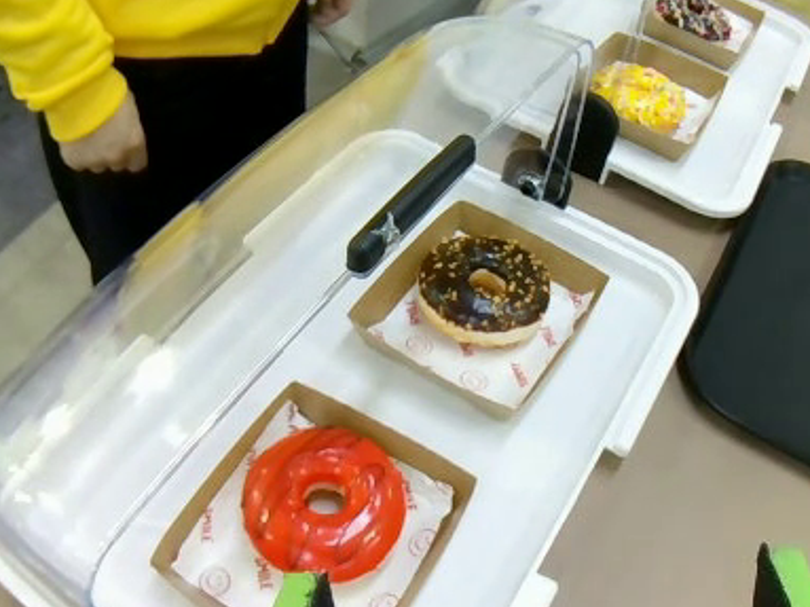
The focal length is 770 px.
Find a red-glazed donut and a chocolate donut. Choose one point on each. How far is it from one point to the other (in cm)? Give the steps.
Red-glazed donut: pixel (343, 542), depth ≈ 39.2 cm
Chocolate donut: pixel (483, 288), depth ≈ 52.4 cm
Gap in the image plane ≈ 16.1 cm
Depth gap = 52.4 − 39.2 = 13.2 cm
Total distance = √(gap in the image plane² + depth gap²) = √(16.1² + 13.2²) = 20.8 cm
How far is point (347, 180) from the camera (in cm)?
34.9
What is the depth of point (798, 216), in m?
0.675
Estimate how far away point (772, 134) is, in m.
0.708
